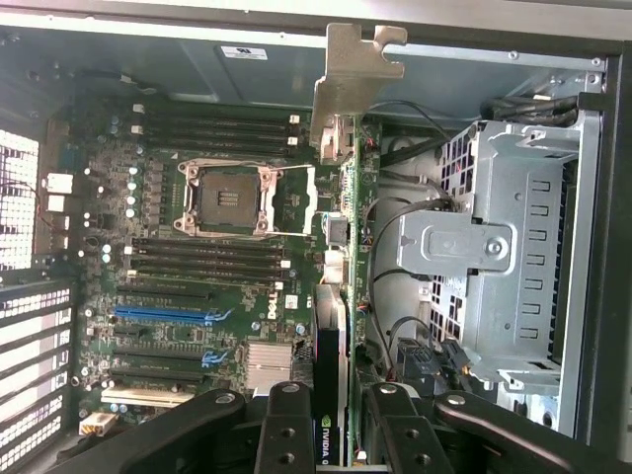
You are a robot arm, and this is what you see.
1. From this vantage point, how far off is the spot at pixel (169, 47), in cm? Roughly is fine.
27 cm.
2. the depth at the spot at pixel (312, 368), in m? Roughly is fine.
0.13 m.
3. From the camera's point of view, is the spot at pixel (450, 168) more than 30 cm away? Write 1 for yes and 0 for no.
1
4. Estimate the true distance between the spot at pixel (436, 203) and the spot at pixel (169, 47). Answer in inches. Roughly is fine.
9 in.
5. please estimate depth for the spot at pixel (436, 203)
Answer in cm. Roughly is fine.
31 cm.
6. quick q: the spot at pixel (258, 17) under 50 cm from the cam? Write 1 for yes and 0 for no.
1
